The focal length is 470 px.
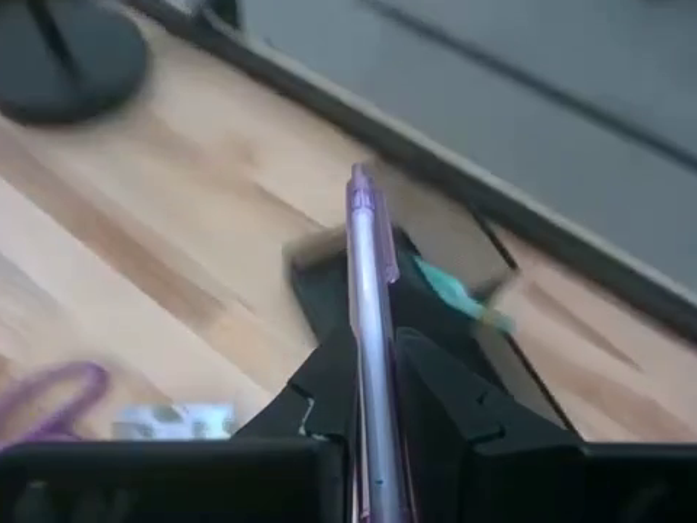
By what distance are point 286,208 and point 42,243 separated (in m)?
0.193

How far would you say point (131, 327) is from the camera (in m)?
0.331

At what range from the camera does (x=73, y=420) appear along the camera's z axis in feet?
0.969

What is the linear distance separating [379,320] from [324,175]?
0.321m

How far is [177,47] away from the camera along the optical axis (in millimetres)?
481

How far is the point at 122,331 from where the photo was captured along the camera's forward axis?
32.8cm

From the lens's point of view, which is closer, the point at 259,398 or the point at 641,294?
the point at 259,398

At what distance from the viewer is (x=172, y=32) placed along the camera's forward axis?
48.0cm

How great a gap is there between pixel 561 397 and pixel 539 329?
52mm

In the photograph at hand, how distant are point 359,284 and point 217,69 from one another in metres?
0.426

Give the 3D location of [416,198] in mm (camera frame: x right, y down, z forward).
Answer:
(58, -55, 415)

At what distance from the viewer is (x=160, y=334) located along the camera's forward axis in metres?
0.331

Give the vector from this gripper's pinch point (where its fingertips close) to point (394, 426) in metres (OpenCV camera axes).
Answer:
(0.002, 0.012, -0.019)

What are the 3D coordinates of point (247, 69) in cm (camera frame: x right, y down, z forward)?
(-10.1, -19.2, 46.6)

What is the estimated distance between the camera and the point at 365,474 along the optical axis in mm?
83

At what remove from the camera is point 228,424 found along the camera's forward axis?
300 mm

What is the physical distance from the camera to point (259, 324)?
343 mm

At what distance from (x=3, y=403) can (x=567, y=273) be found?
42.4cm

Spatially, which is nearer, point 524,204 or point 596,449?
point 596,449

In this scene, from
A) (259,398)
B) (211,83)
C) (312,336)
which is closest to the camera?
(259,398)

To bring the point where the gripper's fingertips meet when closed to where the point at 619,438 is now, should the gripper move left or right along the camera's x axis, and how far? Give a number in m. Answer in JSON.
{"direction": "right", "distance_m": 0.181}

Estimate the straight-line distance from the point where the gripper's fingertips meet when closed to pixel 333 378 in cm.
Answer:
3.4

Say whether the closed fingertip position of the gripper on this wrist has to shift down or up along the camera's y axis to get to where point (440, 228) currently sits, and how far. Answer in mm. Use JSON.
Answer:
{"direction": "up", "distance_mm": 47}

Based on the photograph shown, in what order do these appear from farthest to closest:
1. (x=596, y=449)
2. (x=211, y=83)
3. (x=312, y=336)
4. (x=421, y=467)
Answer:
(x=211, y=83) → (x=312, y=336) → (x=421, y=467) → (x=596, y=449)

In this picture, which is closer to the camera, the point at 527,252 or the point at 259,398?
the point at 259,398

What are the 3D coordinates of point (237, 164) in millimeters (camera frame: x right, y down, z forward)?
(-99, -85, 413)

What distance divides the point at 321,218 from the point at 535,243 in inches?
7.06
